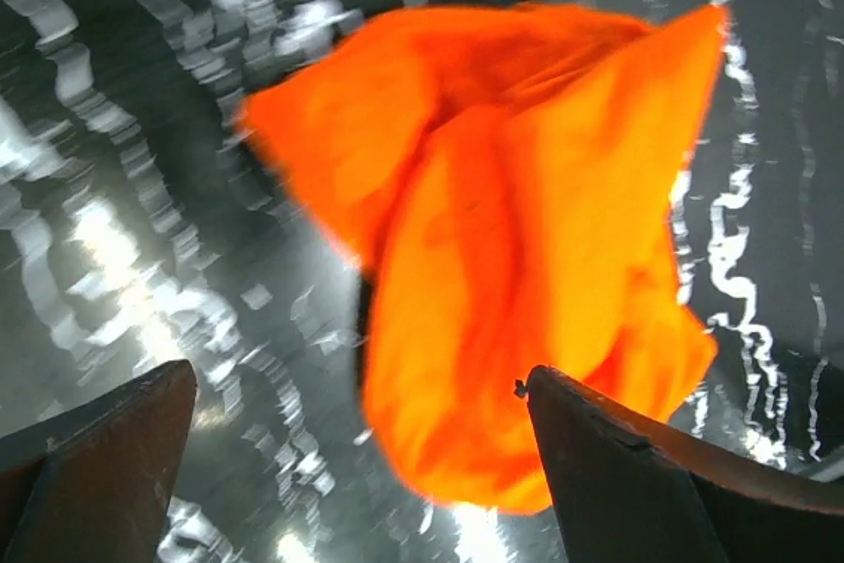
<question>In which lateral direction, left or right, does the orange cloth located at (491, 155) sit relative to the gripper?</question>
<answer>right</answer>
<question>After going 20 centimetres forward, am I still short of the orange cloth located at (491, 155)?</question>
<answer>nope</answer>
